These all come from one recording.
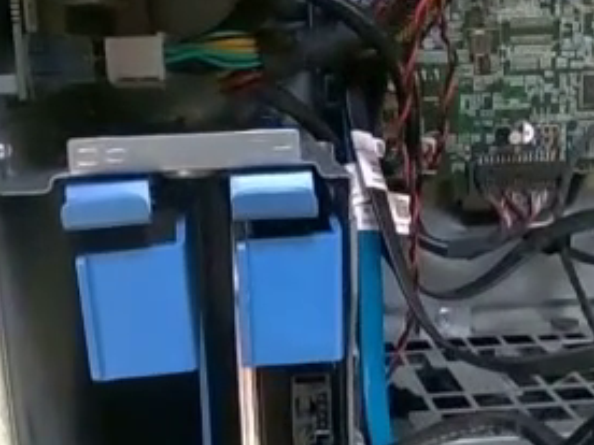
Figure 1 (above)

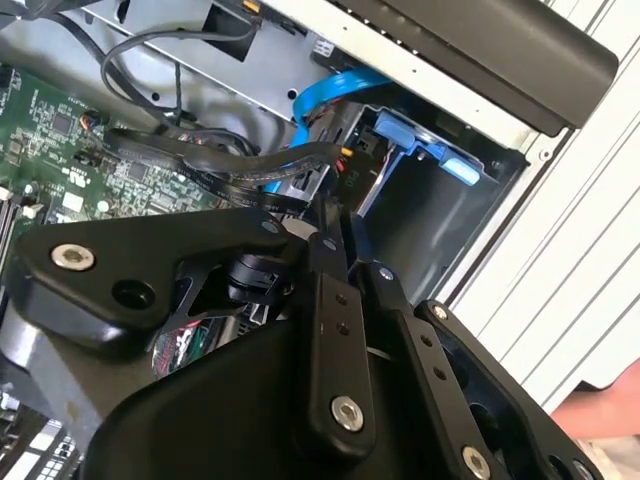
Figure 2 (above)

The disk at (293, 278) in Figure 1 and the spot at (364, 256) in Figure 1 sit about 7.6 cm from each other.
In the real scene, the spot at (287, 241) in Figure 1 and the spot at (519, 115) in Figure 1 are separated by 16.9 cm, point to point.
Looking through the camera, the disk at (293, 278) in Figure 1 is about 16.8 cm away.
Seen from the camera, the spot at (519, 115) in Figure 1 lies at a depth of 30.8 cm.
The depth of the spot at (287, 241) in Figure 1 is 16.7 cm.
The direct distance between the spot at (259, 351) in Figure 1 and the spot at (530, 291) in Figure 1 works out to 19.1 cm.
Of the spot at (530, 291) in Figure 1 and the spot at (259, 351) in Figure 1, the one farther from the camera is the spot at (530, 291) in Figure 1.
